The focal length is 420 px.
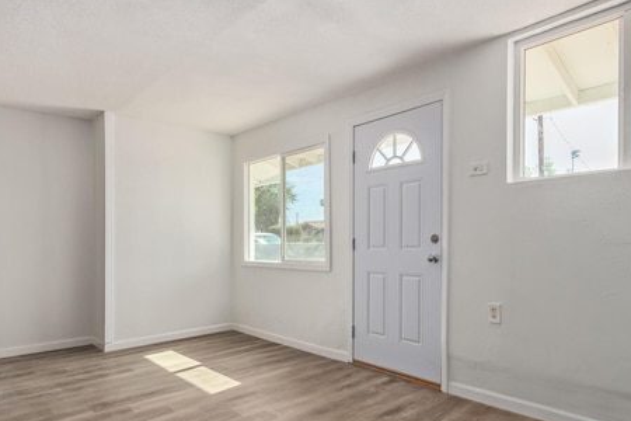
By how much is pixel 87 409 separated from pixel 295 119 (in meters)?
3.24

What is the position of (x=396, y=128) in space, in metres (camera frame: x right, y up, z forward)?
(0.70, 0.69, 3.64)

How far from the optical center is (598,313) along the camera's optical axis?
232 cm

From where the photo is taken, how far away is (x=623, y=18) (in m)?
2.41

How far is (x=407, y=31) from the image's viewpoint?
2887mm

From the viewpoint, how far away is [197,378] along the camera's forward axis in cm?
358

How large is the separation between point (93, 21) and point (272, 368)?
9.61 feet

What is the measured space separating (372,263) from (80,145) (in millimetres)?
3623

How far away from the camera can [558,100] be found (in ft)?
8.94

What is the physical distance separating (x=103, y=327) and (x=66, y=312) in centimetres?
55

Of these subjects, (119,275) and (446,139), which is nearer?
(446,139)

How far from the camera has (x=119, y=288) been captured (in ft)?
15.7

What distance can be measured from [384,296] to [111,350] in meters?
3.02

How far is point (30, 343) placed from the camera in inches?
184

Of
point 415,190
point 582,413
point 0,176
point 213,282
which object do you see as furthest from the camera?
point 213,282

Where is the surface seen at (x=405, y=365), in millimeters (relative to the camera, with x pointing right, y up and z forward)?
(758, -1293, 3391)

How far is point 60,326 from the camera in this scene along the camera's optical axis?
15.9ft

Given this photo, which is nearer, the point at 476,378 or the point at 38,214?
the point at 476,378

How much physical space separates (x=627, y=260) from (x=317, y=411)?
212 centimetres

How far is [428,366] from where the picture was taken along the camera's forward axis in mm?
3210

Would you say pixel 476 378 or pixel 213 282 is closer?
pixel 476 378

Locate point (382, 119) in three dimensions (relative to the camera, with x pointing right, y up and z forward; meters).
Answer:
(0.60, 0.79, 3.78)

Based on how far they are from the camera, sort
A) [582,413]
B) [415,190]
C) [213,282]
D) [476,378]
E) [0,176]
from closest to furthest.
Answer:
[582,413]
[476,378]
[415,190]
[0,176]
[213,282]
